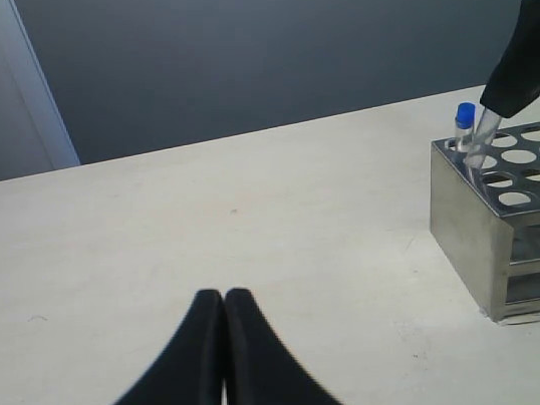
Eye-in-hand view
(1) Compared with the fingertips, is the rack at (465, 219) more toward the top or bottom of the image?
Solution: top
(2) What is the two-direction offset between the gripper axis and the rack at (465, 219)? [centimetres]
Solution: right by 17.9 cm / down by 7.1 cm
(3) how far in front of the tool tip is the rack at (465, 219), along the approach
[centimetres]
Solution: 23.2 cm
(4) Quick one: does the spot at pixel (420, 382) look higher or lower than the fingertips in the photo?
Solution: lower
